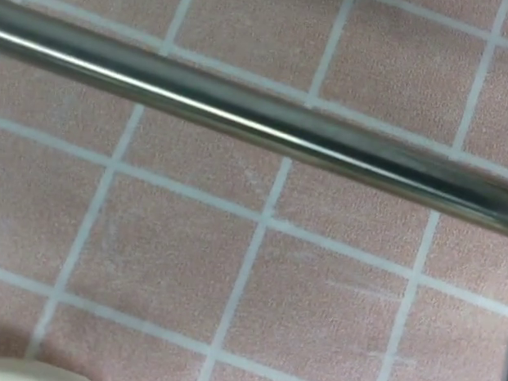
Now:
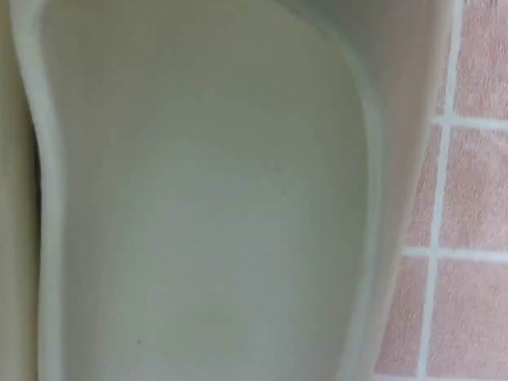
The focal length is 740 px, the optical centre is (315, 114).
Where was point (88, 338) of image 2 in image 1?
out of view
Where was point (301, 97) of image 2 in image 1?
out of view
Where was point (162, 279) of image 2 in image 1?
out of view
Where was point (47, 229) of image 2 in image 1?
out of view
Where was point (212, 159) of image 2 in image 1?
out of view
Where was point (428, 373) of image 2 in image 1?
out of view
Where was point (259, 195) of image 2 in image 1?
out of view
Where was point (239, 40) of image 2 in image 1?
out of view
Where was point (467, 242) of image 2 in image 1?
out of view
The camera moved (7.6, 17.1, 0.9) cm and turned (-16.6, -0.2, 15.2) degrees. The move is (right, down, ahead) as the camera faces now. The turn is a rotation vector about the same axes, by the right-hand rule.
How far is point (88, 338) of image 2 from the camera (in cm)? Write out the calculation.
Match in image 1: out of view, so can't triangulate
Depth ≈ 20.7 cm
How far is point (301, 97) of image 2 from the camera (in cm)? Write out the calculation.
Match in image 1: out of view, so can't triangulate
Depth ≈ 20.8 cm
